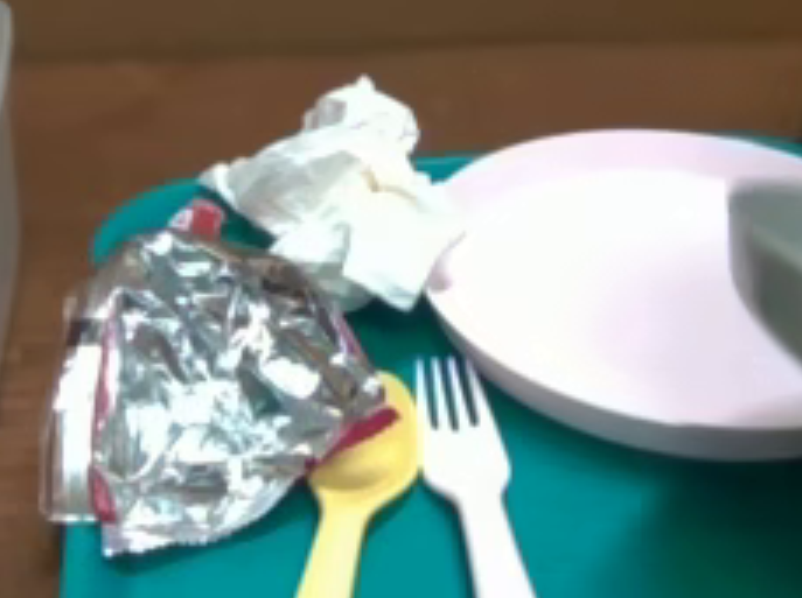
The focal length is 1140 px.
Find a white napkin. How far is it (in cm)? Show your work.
Location: (355, 215)
Endpoints: (295, 135), (429, 269)
Apparent size = √((429 − 295)² + (269 − 135)²) = 190 px
Physical size ≈ 6.7 cm
Depth = focal length × physical size ÷ apparent size = 1140 × 6.7 ÷ 190 = 40.2 cm
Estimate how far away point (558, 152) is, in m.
0.454
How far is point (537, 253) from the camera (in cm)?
41.9
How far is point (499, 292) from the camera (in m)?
0.396
